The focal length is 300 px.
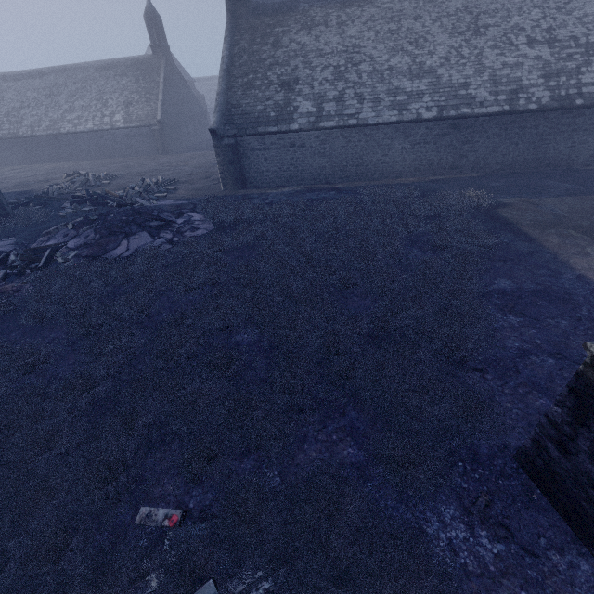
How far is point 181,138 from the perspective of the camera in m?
35.0

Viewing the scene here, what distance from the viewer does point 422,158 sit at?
16047 mm

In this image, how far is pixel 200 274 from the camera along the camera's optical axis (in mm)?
8727

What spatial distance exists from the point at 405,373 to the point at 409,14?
20.6 meters

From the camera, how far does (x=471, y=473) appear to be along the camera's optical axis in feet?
13.5

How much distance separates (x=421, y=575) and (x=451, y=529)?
2.73 ft

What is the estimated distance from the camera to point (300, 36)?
55.2 ft

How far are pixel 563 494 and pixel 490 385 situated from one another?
189 centimetres

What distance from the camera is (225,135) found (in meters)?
16.2

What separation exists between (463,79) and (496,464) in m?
18.1

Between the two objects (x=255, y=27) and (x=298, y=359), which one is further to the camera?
(x=255, y=27)

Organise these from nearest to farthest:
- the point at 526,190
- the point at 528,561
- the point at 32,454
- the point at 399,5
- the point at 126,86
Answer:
the point at 528,561 → the point at 32,454 → the point at 526,190 → the point at 399,5 → the point at 126,86

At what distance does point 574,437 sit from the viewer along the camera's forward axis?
129 inches

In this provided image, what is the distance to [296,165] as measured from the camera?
16.9 metres

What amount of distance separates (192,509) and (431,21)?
23098 mm

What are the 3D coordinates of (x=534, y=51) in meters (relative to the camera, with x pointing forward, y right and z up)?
(14.88, 11.88, 12.30)

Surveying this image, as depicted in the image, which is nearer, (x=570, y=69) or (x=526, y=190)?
(x=526, y=190)

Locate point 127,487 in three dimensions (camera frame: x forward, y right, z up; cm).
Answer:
(435, -248, -279)

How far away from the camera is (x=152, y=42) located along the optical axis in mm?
31531

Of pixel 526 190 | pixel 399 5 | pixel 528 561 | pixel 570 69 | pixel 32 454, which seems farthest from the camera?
pixel 399 5

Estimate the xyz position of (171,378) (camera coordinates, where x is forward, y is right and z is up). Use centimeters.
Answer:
(547, -232, -150)

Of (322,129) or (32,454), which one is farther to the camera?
(322,129)

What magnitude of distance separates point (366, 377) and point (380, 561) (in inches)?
97.2
